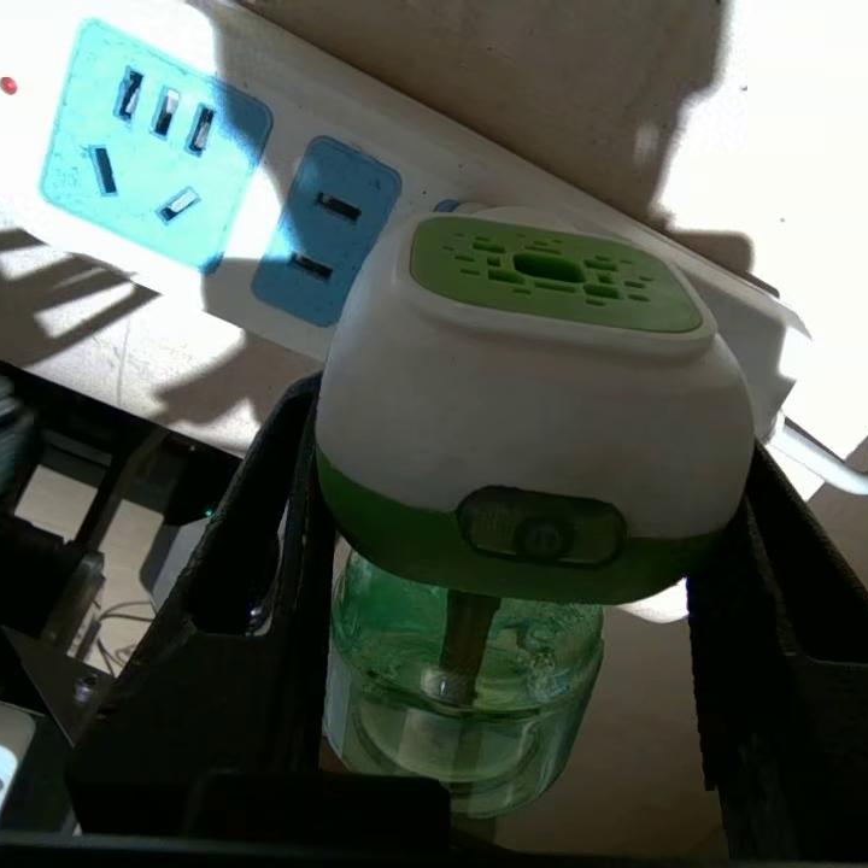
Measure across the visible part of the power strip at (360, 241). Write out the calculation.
Physical span ≈ 5.3 cm
Edges: (311, 355), (420, 105)
Apparent span = √((420 − 311)² + (355 − 105)²) = 273 px
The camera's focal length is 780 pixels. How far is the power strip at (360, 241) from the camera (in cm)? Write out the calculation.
Depth = focal length × physical span ÷ apparent span = 780 × 5.3 ÷ 273 = 15.1 cm
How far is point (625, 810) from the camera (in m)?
1.647
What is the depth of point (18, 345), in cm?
20.0
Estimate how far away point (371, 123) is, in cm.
14.3
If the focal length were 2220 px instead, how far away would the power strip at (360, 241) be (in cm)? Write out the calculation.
Depth = focal length × physical span ÷ apparent span = 2220 × 5.3 ÷ 273 = 43.1 cm
